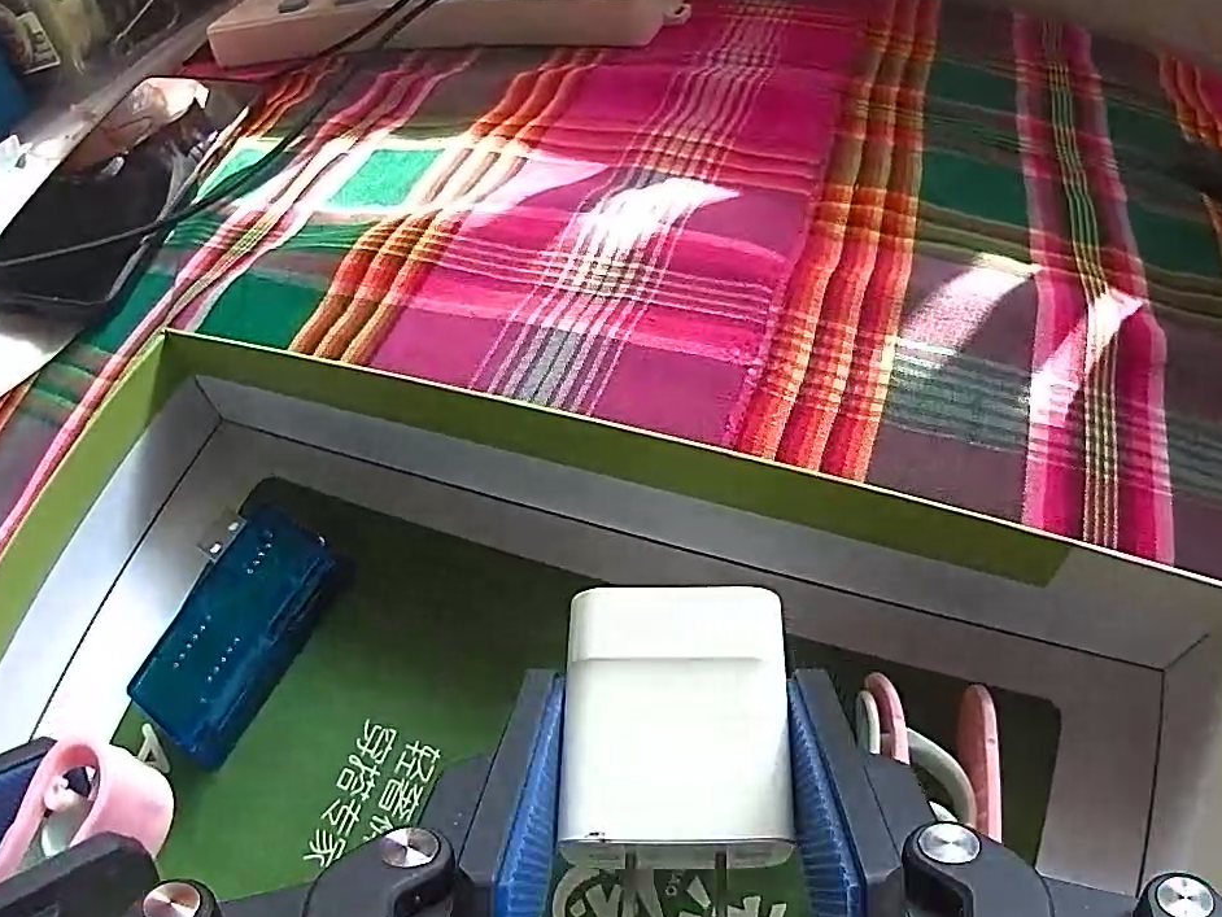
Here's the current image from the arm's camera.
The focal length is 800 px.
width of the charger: 3 cm.
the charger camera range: 11 cm.
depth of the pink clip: 12 cm.
